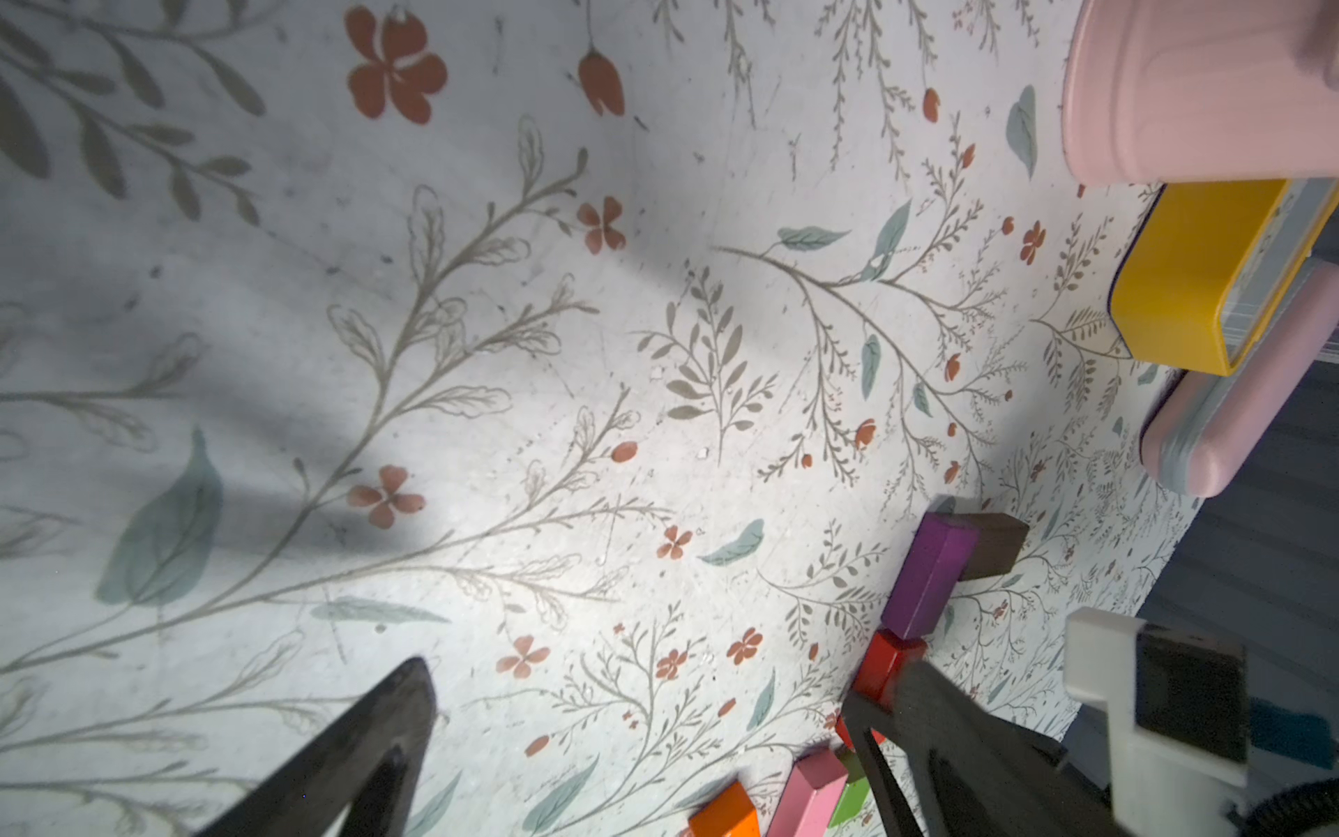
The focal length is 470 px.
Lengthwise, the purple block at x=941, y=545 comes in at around 6 centimeters.
